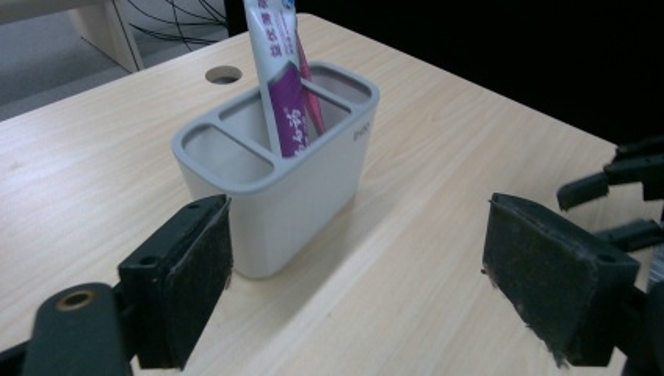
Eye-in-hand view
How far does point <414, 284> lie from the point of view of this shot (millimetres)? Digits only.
279
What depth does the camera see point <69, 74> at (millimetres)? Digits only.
1529
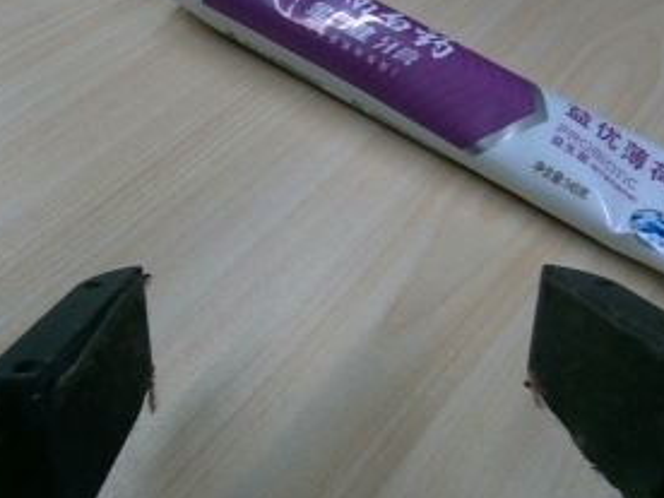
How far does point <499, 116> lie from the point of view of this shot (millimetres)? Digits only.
155
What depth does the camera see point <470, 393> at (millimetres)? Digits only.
131
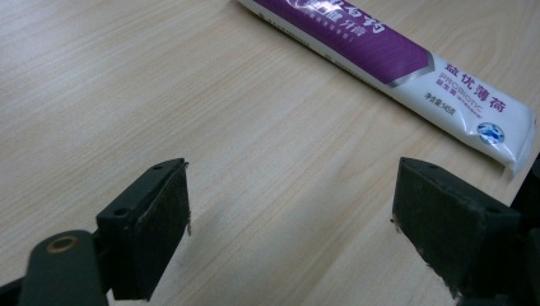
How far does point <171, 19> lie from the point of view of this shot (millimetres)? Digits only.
176
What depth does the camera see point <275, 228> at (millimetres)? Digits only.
119
